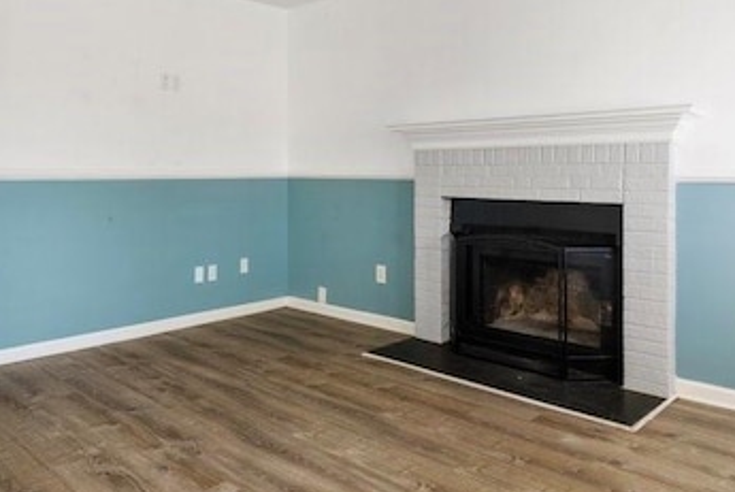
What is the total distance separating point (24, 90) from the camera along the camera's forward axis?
11.3 feet

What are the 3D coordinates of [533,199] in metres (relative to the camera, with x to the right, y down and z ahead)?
(0.94, -0.29, 3.82)

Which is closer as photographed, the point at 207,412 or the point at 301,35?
the point at 207,412

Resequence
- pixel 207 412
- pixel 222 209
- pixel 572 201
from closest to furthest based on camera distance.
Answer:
1. pixel 207 412
2. pixel 572 201
3. pixel 222 209

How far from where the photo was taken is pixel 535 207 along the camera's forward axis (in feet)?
12.6

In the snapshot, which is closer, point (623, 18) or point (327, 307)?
point (623, 18)

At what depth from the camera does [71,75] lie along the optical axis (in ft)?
12.1

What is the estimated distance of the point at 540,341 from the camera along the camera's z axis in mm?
3885

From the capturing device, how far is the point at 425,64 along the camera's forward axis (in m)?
4.33

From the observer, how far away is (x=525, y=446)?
2869 mm

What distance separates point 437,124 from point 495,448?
6.48 feet

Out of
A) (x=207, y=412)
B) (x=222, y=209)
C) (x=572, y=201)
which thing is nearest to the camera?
(x=207, y=412)

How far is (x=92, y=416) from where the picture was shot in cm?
289

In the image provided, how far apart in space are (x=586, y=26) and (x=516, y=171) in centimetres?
90

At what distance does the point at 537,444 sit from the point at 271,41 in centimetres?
363

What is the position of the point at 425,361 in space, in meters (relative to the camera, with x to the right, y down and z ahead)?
(0.31, 0.66, 3.90)

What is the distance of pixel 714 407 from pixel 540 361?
0.82m

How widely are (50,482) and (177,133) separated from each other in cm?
270

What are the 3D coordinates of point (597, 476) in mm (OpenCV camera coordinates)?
(842, 851, 2645)

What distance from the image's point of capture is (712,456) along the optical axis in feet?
9.44

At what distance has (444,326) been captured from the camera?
14.0ft

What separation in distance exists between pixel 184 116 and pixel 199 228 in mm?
853
